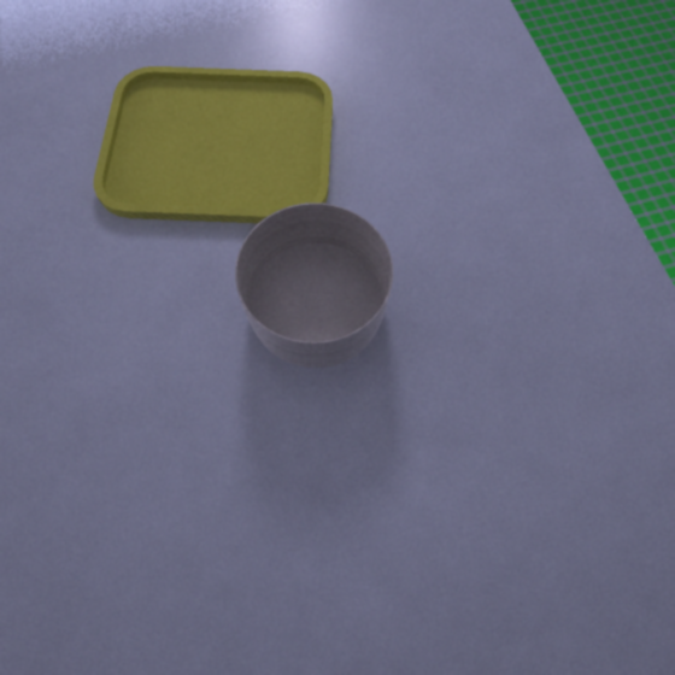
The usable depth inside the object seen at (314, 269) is 5.0 cm.
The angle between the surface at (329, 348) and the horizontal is 89°.
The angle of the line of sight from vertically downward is 22°.
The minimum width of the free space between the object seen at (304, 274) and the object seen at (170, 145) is 2.3 cm.
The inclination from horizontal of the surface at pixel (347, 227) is 89°.
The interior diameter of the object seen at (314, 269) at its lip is 10.6 cm.
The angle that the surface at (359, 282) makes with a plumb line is 90°.
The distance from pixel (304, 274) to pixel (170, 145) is 17.5 cm.
